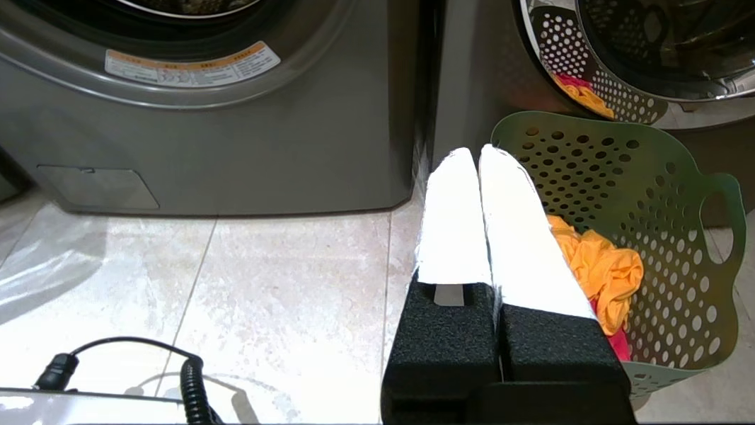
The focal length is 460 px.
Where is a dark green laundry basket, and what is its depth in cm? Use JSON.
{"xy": [656, 207], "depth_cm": 70.5}
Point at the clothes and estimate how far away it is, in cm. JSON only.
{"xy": [603, 271], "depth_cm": 68.1}
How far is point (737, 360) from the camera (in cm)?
77.6
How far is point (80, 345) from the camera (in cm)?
70.9
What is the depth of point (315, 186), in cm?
82.5
